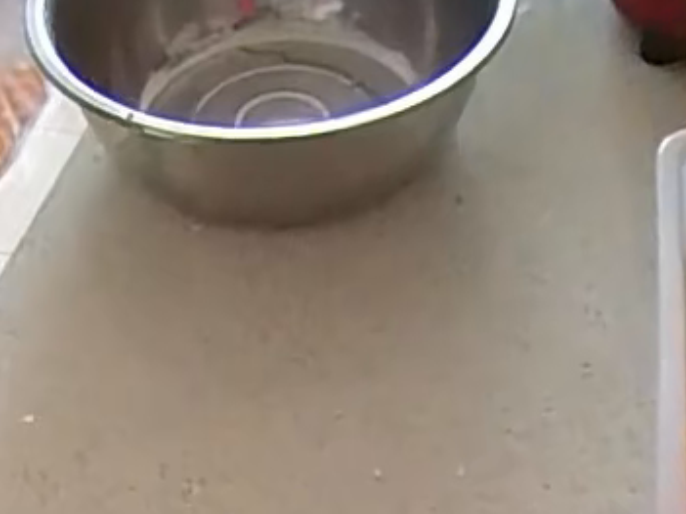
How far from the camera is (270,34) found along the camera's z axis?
724 mm

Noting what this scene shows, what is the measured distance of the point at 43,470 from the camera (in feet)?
1.724

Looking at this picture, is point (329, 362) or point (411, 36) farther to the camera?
point (411, 36)

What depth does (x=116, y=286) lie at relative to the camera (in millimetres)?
610

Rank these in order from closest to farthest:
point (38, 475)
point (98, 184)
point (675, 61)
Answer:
point (38, 475) → point (98, 184) → point (675, 61)

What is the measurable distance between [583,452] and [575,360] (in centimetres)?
5.6

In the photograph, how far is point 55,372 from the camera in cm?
56.5

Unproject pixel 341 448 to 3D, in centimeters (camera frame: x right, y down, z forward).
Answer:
(-0.1, 9.1, 52.8)

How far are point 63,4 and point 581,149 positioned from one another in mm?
328

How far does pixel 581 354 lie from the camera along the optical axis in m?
0.560

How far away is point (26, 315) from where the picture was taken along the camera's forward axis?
0.590m

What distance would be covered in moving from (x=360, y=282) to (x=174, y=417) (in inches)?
4.91

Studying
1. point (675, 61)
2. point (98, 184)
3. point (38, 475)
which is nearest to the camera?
point (38, 475)

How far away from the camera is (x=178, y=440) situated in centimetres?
53.3

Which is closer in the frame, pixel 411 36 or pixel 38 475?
pixel 38 475

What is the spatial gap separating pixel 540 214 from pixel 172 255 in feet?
0.694

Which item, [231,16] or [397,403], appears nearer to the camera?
[397,403]

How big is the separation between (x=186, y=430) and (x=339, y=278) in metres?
0.121

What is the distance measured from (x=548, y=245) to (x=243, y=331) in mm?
176

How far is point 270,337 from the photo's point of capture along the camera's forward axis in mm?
571

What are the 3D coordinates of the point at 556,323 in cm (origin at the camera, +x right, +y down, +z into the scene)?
(11.0, 3.4, 57.8)

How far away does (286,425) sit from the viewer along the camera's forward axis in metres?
0.537

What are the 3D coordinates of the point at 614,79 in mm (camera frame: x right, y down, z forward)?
(177, -116, 722)
